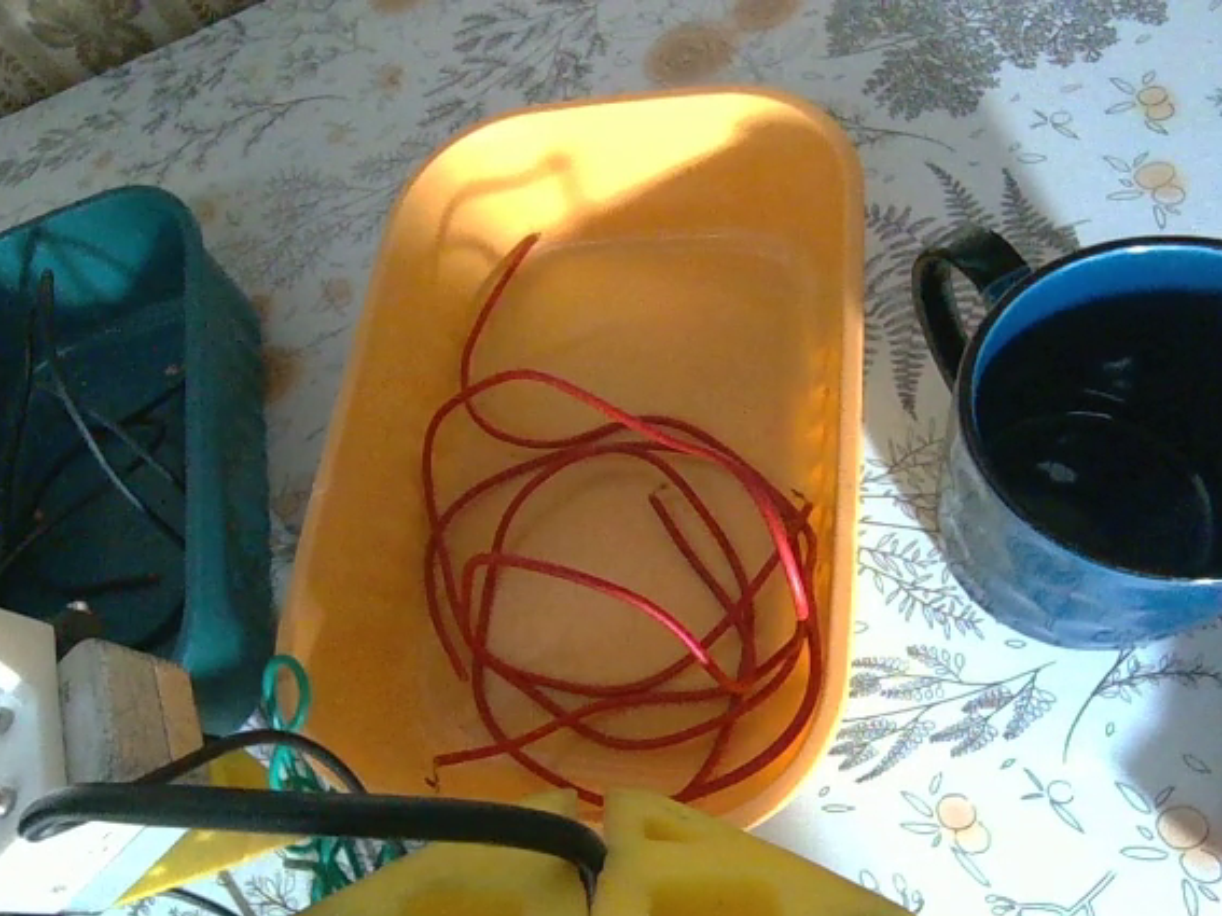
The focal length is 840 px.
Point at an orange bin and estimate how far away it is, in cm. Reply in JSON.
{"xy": [593, 173], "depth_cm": 33.0}
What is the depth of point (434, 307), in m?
0.316
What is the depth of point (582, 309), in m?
0.340
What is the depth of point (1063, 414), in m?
0.265
